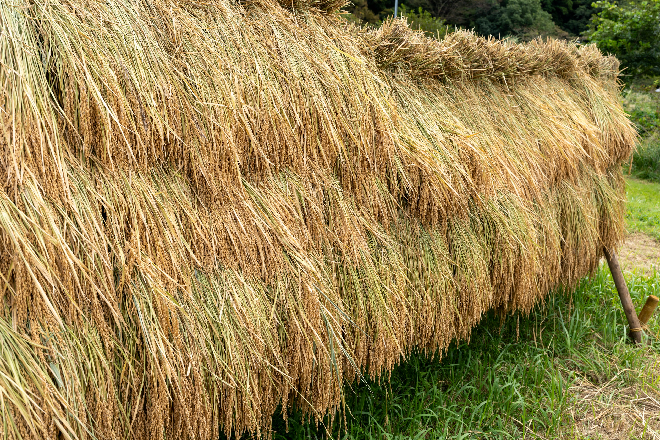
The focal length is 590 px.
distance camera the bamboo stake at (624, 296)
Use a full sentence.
The bamboo stake at (624, 296) appears at a camera distance of 325.0 cm.
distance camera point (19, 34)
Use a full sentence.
Point (19, 34) appears at a camera distance of 190.5 cm.
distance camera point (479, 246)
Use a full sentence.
Point (479, 246) appears at a camera distance of 248.5 cm.
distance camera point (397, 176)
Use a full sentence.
Point (397, 176) appears at a camera distance of 233.2 cm.
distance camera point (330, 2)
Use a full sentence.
Point (330, 2) appears at a camera distance of 229.7 cm.
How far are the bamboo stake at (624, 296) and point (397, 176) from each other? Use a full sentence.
The 3D distance between the bamboo stake at (624, 296) and point (397, 176) comes to 174.4 cm.
